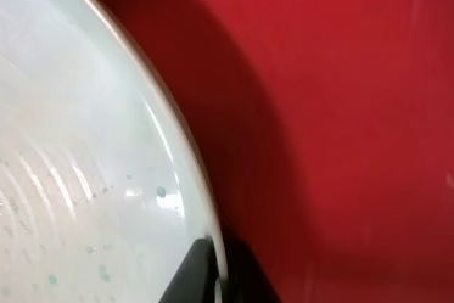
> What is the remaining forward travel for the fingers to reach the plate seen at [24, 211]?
0.016 meters forward.
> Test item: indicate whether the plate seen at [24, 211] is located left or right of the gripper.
It's left for the plate seen at [24, 211].
